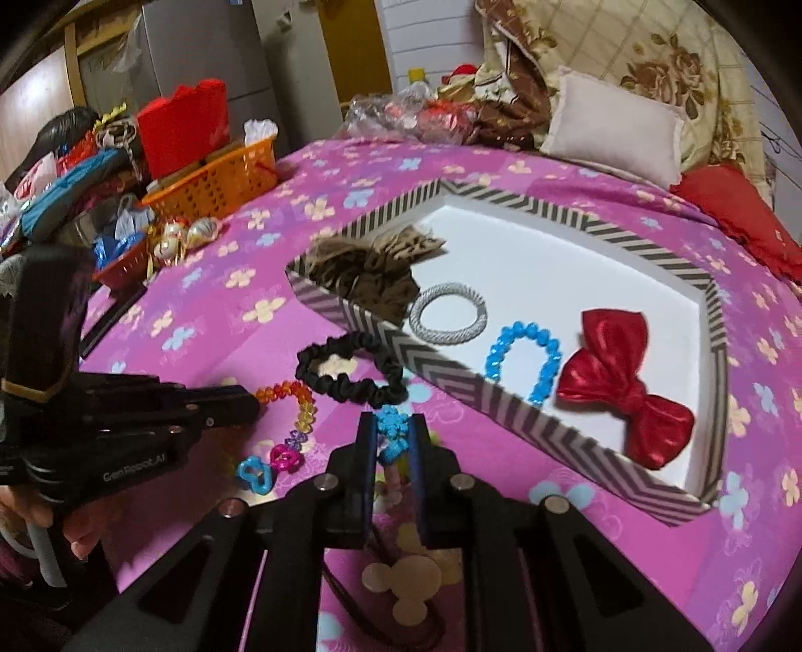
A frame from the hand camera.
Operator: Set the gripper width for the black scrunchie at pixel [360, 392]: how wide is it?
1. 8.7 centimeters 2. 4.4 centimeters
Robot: 2
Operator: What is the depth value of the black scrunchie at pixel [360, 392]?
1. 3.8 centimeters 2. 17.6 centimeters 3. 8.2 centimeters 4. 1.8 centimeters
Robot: 2
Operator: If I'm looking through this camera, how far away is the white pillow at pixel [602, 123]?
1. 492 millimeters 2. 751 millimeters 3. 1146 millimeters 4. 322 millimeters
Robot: 1
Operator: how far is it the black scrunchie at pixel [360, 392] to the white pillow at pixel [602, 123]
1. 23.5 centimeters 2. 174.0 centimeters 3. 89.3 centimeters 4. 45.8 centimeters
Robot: 3
